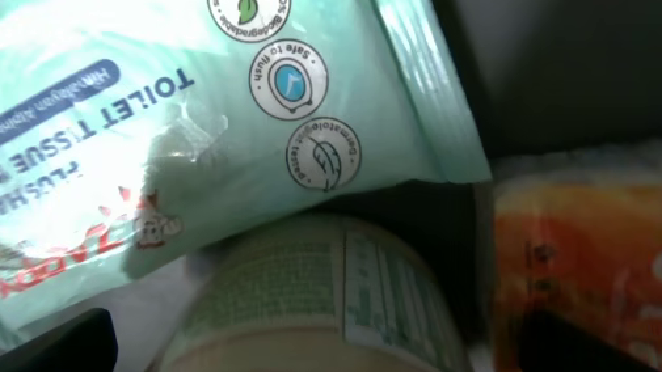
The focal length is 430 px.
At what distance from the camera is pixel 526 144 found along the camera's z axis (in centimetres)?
9.8

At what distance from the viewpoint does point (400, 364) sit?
6.3cm

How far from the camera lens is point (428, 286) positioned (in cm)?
9.3

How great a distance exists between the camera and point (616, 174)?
0.080 metres

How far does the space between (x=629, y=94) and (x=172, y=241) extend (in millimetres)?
103

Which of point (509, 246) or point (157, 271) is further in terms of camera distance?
point (157, 271)

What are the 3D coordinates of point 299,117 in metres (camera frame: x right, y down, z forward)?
(-0.006, -0.013, 0.079)

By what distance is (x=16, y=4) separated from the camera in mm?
71

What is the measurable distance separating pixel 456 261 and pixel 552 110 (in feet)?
0.137

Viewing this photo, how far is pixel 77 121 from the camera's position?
0.254 feet

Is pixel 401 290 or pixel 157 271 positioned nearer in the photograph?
pixel 401 290

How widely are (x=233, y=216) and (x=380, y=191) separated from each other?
0.036 metres

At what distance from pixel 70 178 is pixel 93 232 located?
12 mm

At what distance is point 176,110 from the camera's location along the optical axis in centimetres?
7.7

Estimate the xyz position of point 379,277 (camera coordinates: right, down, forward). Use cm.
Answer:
(0.9, 1.7, 8.2)

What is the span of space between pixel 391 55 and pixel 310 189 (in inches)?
1.16

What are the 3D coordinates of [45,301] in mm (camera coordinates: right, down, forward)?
(-65, 26, 94)

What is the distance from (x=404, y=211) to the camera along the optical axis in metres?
0.105

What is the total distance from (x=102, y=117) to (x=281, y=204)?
0.123 ft

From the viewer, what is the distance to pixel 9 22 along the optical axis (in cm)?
7.2
